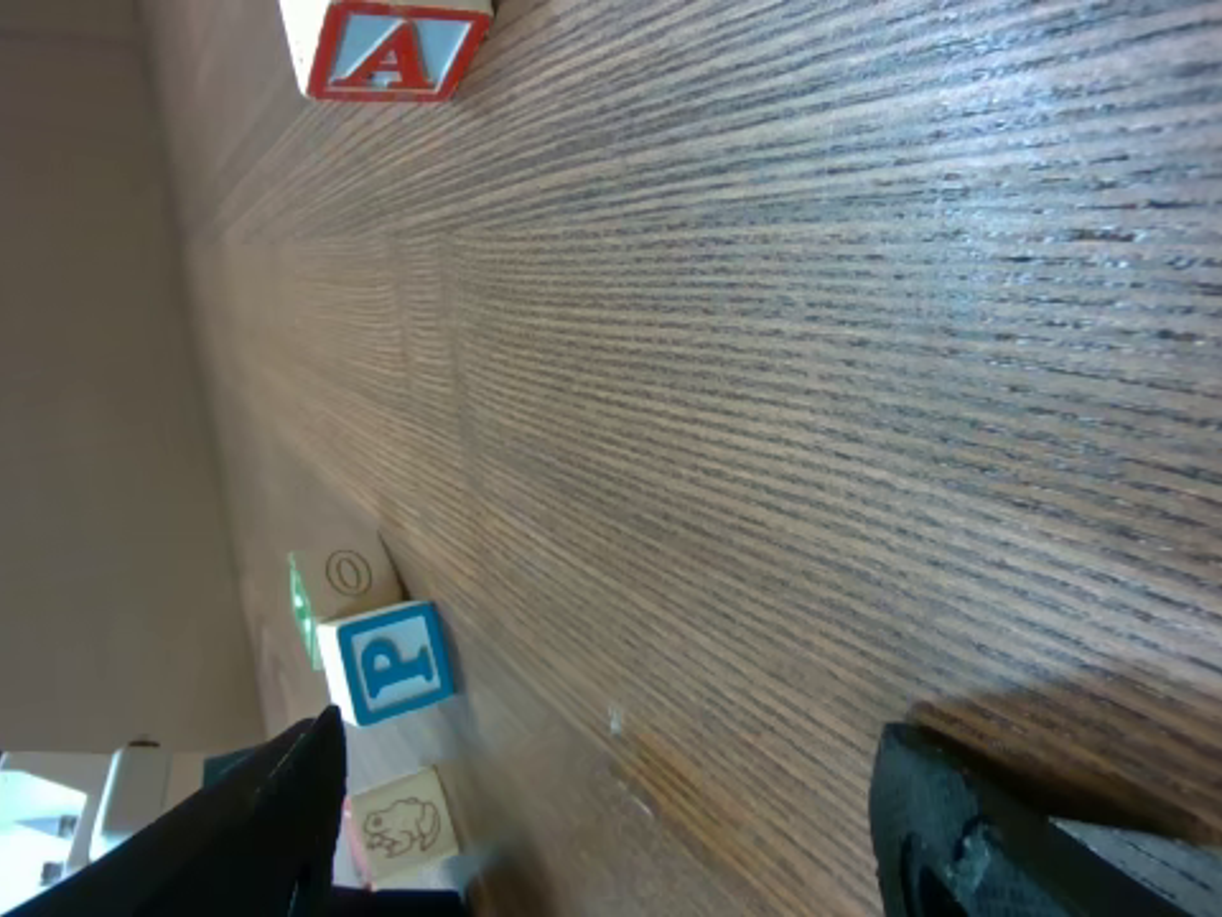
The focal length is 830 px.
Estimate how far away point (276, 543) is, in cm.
50.4
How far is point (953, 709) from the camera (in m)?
0.087
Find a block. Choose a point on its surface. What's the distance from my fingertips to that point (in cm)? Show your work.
Where the fingertips would meet: pixel (611, 760), depth ≈ 9.5 cm
Block: pixel (380, 52), depth ≈ 14.6 cm
Ahead = object depth − fingertip depth = 14.6 − 9.5 = 5.1 cm
Right of the fingertips ≈ -4.1 cm
Down from the fingertips ≈ -10.7 cm
Distance = √(ahead² + right² + down²) = √(5.1² + (-4.1)² + (-10.7)²) = 12.5 cm
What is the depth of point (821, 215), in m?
0.089
